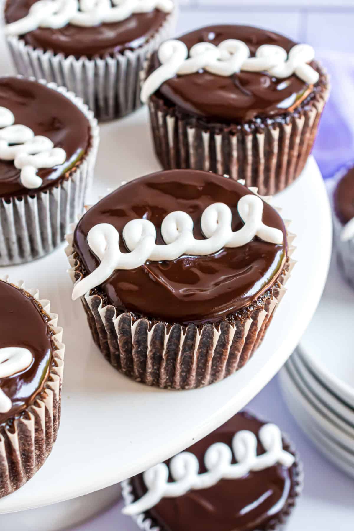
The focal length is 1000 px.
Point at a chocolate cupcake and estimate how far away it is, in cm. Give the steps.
Position in the image: (179, 275)
Edges: (106, 358), (254, 193)
Apparent size = √((254 - 106)² + (358 - 193)²) = 222 px
Real size ≈ 6.9 cm
Distance from the camera = focal length · real size / apparent size = 1000 · 6.9 / 222 = 31.1 cm
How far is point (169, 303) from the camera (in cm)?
29.8
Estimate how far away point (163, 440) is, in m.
0.303
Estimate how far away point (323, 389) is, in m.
0.396
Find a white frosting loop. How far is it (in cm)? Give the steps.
Position in the image: (174, 238)
Edges: (75, 283), (261, 217)
Apparent size = √((261 - 75)² + (283 - 217)²) = 197 px
Real size ≈ 6.1 cm
Distance from the camera = focal length · real size / apparent size = 1000 · 6.1 / 197 = 31.0 cm
